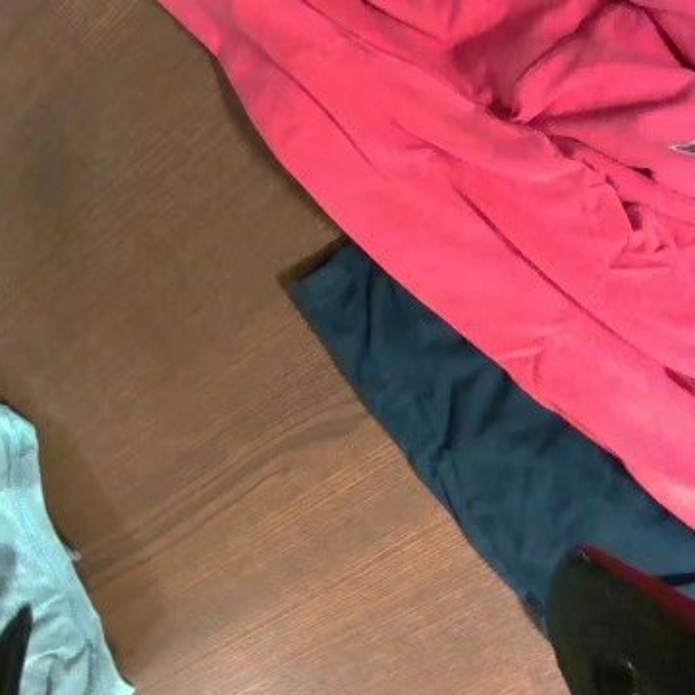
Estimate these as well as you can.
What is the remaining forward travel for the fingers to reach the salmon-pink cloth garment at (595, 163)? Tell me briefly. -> The salmon-pink cloth garment at (595, 163): 21.4 cm.
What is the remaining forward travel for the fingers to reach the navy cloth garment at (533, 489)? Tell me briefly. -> The navy cloth garment at (533, 489): 19.2 cm.
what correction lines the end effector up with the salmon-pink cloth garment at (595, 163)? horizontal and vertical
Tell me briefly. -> 14.7 cm right and 3.0 cm up in the gripper's frame.
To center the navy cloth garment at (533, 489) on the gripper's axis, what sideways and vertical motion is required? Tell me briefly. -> Move 14.0 cm right and 13.0 cm down.
